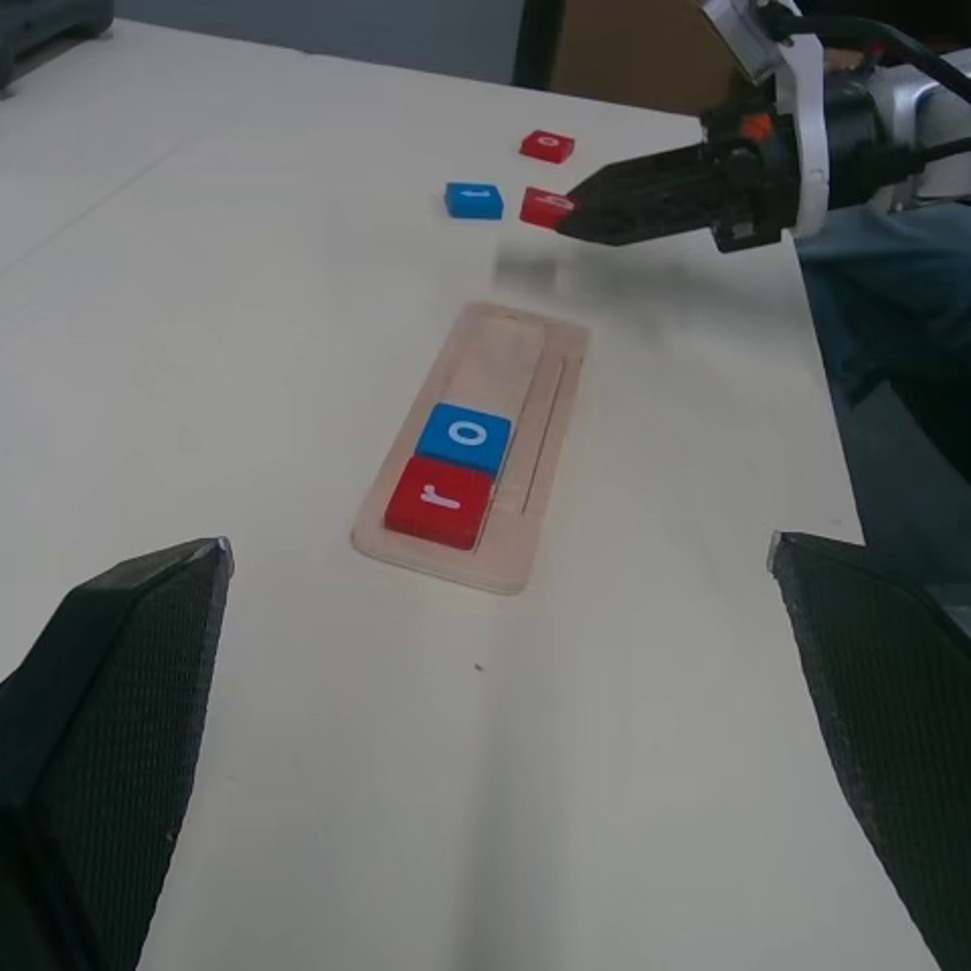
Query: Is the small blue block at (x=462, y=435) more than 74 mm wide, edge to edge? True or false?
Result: False
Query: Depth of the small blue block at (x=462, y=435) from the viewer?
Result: 29.1 cm
